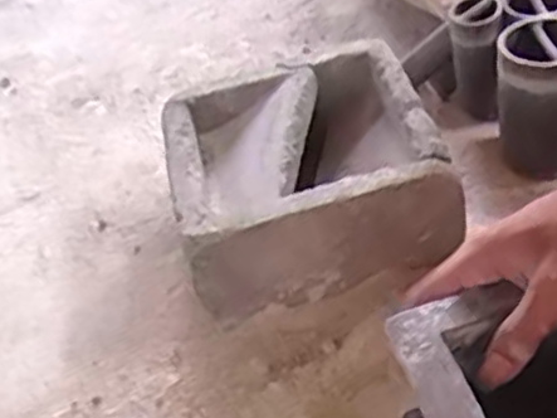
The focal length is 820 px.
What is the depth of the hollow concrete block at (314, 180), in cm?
65.2
